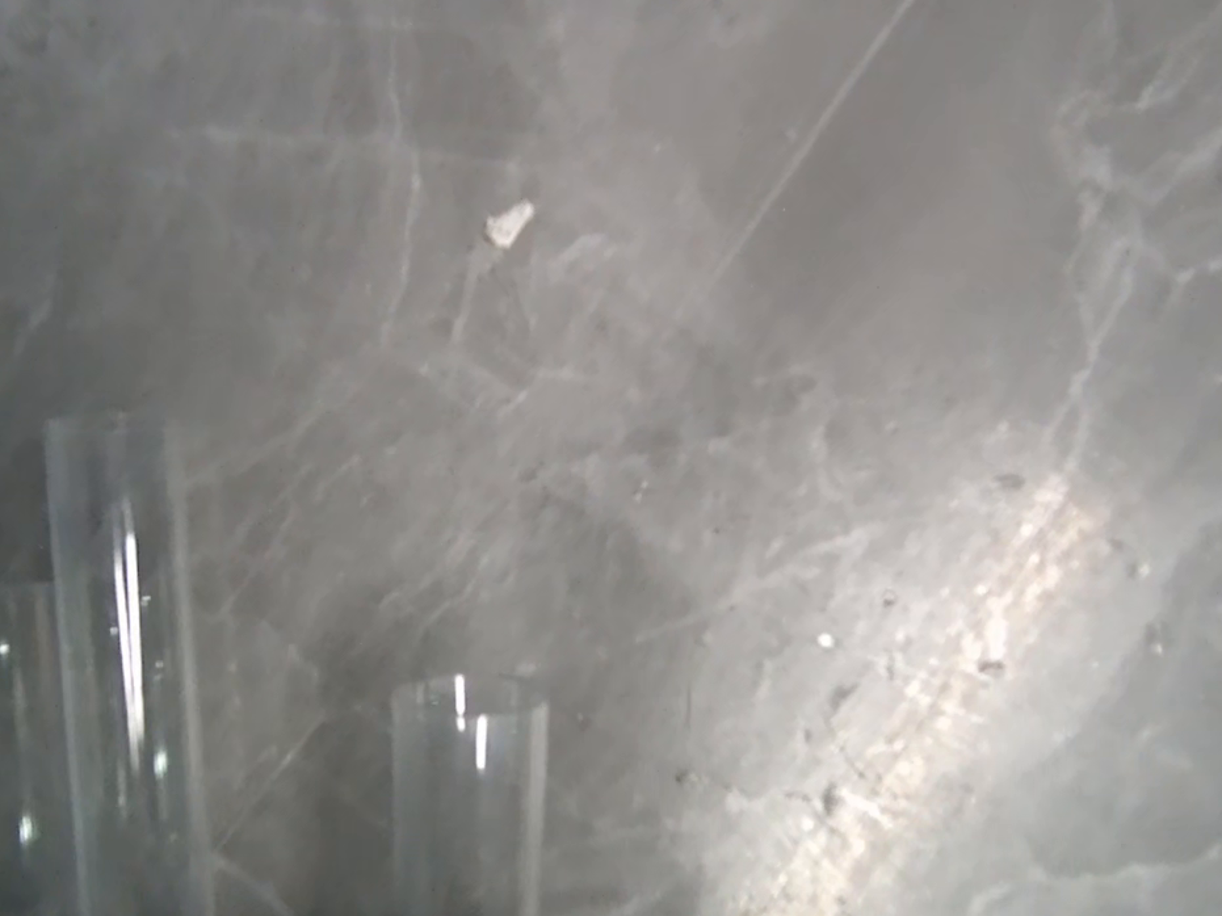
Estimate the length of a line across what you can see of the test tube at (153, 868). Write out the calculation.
True size ≈ 1.6 cm
Edge pixels: (79, 874), (208, 864)
Size in the image = √((208 - 79)² + (874 - 864)²) = 129 px
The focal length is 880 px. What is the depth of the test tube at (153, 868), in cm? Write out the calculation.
Distance = focal length × true size / size in the image = 880 × 1.6 / 129 = 10.9 cm
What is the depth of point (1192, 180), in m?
0.103
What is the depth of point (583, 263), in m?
0.107
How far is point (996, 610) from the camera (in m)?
0.105
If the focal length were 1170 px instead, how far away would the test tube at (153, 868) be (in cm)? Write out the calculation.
Distance = focal length × true size / size in the image = 1170 × 1.6 / 129 = 14.5 cm
